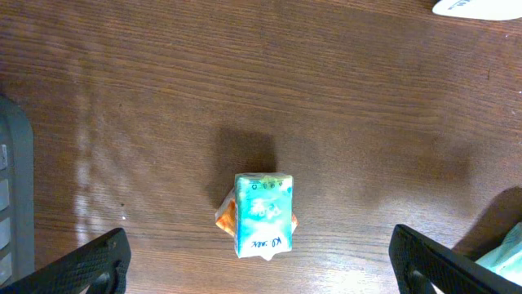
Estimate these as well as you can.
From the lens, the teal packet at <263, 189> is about 24 cm away.
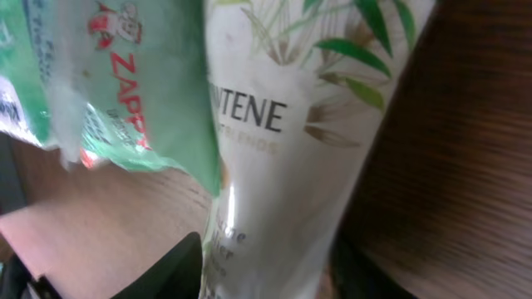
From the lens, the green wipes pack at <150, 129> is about 8 cm away.
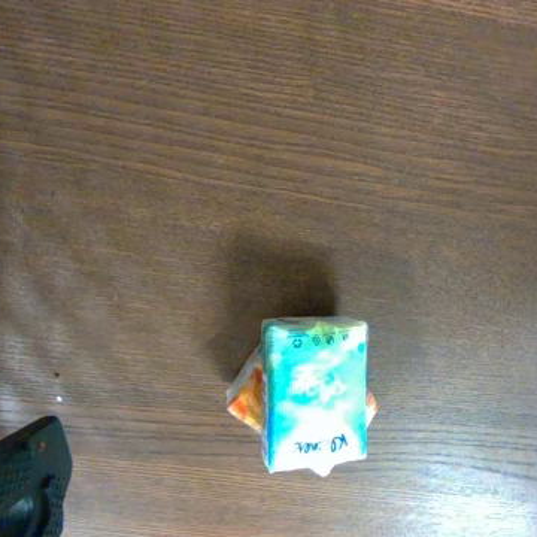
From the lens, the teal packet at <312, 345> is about 24 cm away.
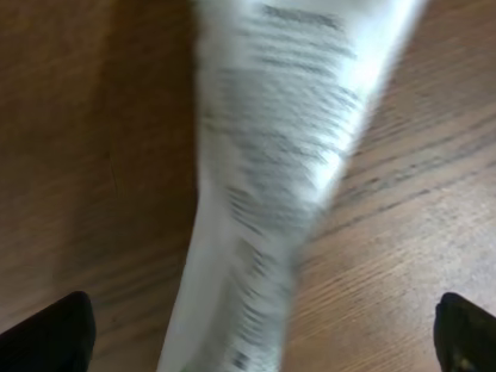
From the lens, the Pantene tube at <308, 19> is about 13 cm away.
